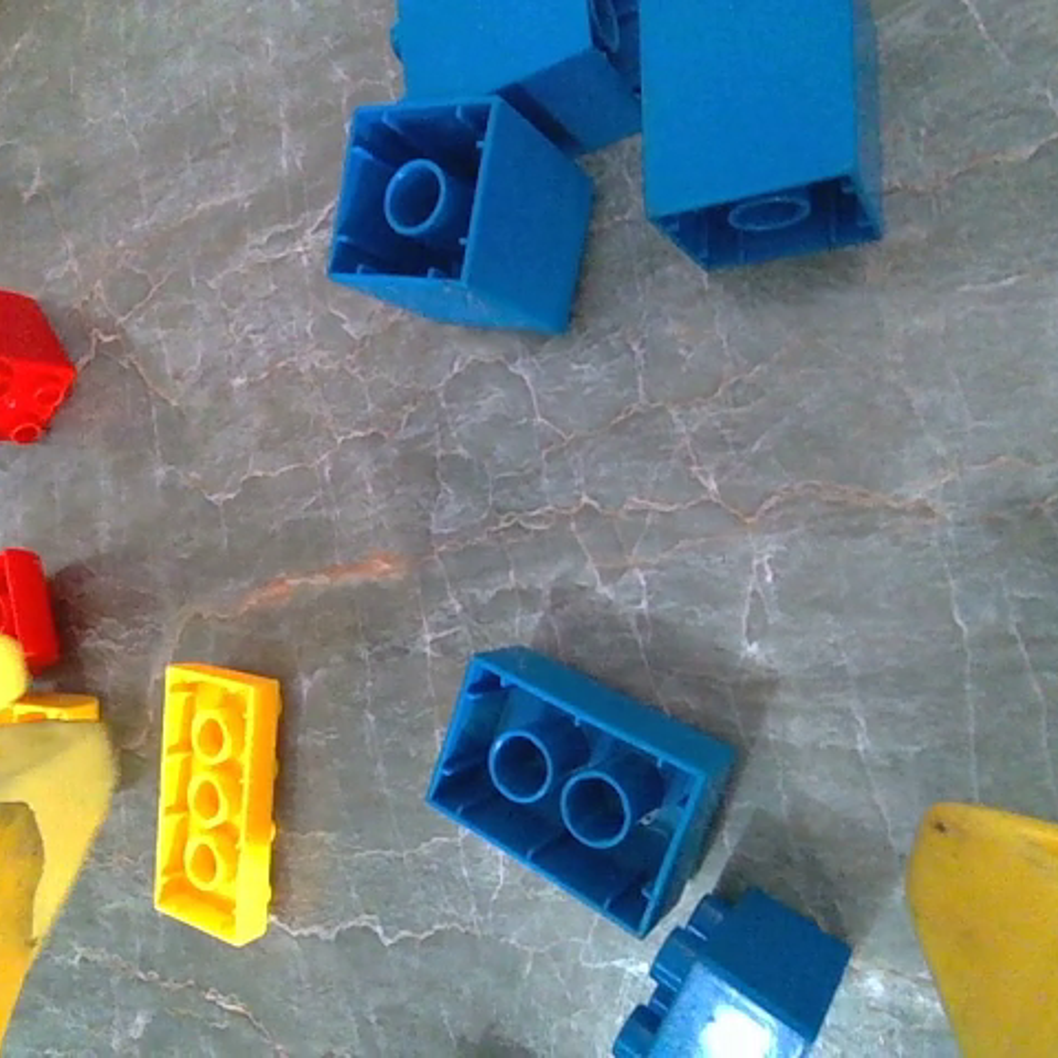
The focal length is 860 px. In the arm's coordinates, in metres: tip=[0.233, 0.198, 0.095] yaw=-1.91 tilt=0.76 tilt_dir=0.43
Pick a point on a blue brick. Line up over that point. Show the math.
Blue brick: at (594, 787)
Where the gripper would land: (686, 747)
Gap right in the image ~ -0.017 m
Gap up in the image ~ -0.008 m
Image right, in the arm's axes = (cos(yaw), sin(yaw)) = (cos(-1.91), sin(-1.91)) = (-0.333, -0.943)
Image up, in the arm's axes = (-sin(yaw), cos(yaw)) = (0.943, -0.333)
Move = gap right * image right + gap up * image up = -0.017 * (-0.333, -0.943) + (-0.008) * (0.943, -0.333) = (-0.002, 0.019) m
Target = tip + move = (0.233, 0.198) + (-0.002, 0.019) = (0.231, 0.217) m
Distance to move = sqrt((-0.002)**2 + 0.019**2) = 0.019 m
Lined up before moving (within 0.02 m)? 0.019 < 0.02, so yes
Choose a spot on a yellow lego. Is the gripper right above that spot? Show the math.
Yellow lego: at (223, 715)
Where the gripper would land: (686, 747)
Gap right in the image ~ -0.118 m
Gap up in the image ~ -0.005 m (as if seen from straight overhead; perspective puts the point's pixel above the landing spot)
Image right, in the arm's axes = (cos(yaw), sin(yaw)) = (cos(-1.91), sin(-1.91)) = (-0.333, -0.943)
Image up, in the arm's axes = (-sin(yaw), cos(yaw)) = (0.943, -0.333)
Move = gap right * image right + gap up * image up = -0.118 * (-0.333, -0.943) + (-0.005) * (0.943, -0.333) = (0.035, 0.113) m
Target = tip + move = (0.233, 0.198) + (0.035, 0.113) = (0.268, 0.311) m
Distance to move = sqrt(0.035**2 + 0.113**2) = 0.118 m
Lined up (within 0.02 m)? 0.118 >= 0.02, so no
